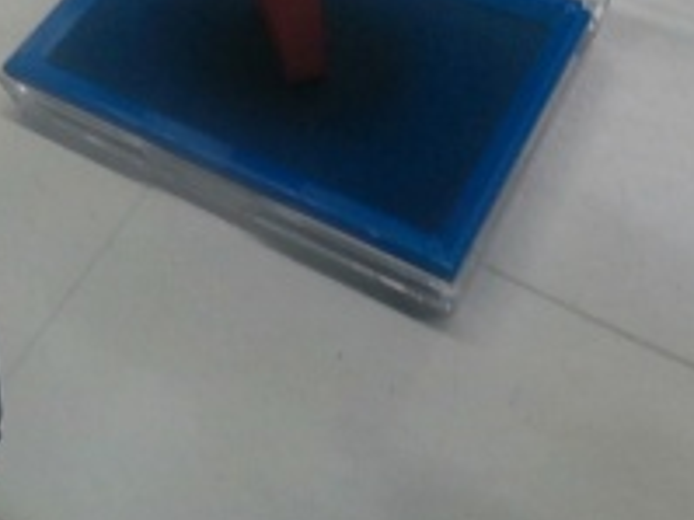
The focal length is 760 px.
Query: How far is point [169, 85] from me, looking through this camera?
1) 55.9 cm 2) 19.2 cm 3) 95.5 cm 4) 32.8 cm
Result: 2) 19.2 cm
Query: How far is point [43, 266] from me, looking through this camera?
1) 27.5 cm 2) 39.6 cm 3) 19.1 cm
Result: 3) 19.1 cm
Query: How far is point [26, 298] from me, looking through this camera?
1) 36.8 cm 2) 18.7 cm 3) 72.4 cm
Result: 2) 18.7 cm
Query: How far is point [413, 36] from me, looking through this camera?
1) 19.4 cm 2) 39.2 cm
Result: 1) 19.4 cm
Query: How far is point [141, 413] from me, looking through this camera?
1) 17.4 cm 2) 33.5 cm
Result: 1) 17.4 cm
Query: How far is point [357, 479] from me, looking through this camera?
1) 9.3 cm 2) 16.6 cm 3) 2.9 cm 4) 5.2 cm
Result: 2) 16.6 cm
